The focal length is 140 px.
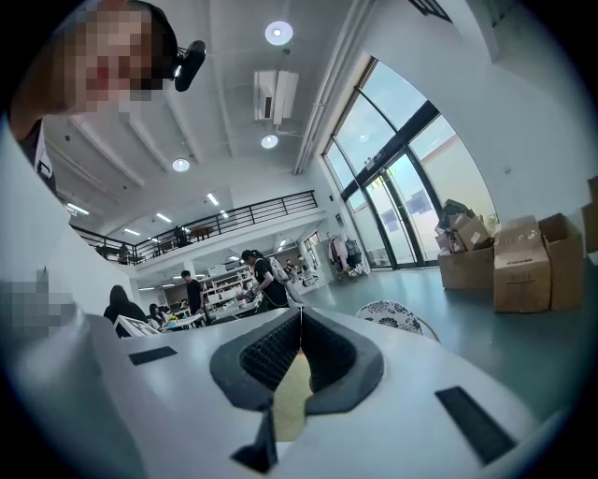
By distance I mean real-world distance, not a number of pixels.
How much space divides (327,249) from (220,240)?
3.774 meters

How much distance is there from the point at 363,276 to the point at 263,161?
5.619m

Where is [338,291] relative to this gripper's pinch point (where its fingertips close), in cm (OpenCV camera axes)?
(103.1, 134.5, 342.2)

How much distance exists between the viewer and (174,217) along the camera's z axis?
19.447 feet

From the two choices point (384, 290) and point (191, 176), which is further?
point (191, 176)

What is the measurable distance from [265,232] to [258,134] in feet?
11.671

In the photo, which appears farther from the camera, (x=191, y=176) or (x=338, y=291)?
(x=191, y=176)

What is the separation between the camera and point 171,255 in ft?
12.498

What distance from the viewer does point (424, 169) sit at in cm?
190.8

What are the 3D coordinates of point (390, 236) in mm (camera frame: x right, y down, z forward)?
(2232, -54, 3154)

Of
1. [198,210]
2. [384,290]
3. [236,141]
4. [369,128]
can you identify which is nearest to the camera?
[384,290]

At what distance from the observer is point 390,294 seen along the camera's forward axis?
2.161m

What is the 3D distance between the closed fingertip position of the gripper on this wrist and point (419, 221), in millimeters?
3320

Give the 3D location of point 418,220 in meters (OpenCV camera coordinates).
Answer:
(2.399, -0.367, 2.368)

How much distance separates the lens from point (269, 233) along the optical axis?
474.0cm

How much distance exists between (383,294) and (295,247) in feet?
19.550

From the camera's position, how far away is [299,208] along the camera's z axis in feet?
17.263

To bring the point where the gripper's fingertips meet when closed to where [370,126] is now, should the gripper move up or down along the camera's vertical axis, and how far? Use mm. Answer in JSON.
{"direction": "up", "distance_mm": 2652}

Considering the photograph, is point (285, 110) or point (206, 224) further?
point (206, 224)

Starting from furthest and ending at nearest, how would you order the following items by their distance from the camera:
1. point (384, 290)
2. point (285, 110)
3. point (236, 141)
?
1. point (236, 141)
2. point (285, 110)
3. point (384, 290)

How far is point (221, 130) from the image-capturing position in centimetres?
376.7

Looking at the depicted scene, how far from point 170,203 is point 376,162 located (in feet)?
25.786

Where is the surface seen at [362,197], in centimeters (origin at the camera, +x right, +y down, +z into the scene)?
(175.3, -114.2, 371.8)

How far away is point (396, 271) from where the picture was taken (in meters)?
3.022

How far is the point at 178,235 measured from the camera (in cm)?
432.6

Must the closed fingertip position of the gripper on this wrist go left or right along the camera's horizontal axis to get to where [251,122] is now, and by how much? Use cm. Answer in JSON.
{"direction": "left", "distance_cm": 158.4}

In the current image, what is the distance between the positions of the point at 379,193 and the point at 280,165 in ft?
13.316
